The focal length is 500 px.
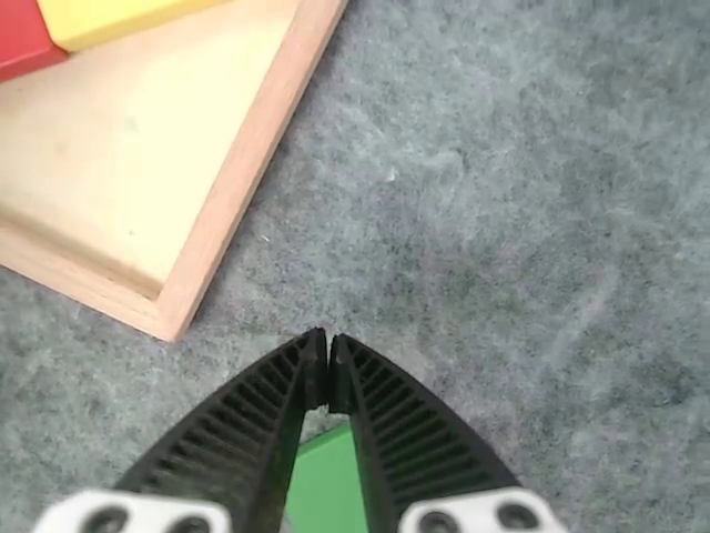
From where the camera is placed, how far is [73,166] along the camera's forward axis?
0.144 m

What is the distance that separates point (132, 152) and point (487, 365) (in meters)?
0.123

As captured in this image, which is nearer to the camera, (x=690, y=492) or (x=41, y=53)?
(x=41, y=53)

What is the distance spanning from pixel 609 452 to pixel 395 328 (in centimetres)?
7.9

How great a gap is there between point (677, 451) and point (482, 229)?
0.095 meters

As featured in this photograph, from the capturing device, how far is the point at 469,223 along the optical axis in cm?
15.0

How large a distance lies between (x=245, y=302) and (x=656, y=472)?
14.1cm

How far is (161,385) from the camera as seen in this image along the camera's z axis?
154mm

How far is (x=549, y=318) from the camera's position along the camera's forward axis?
0.155 m

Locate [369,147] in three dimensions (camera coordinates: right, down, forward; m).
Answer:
(0.001, -0.035, 0.146)

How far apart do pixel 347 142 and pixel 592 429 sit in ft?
0.384

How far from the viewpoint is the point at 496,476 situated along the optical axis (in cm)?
8.4

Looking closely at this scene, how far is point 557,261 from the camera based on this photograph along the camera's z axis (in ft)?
0.498

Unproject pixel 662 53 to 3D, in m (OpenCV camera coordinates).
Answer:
(0.087, -0.063, 0.147)

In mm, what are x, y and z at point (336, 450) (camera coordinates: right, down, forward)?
(-9, 54, 148)

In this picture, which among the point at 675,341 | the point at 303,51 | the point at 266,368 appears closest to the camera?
the point at 266,368

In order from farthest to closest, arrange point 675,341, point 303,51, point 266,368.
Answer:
point 675,341, point 303,51, point 266,368

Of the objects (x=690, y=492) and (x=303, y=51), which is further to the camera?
(x=690, y=492)

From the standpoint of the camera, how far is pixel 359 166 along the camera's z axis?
0.147m

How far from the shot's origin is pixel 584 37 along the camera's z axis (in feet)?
0.479

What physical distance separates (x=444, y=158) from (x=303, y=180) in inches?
1.65

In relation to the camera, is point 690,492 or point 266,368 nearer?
point 266,368

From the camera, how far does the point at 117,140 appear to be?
0.143m
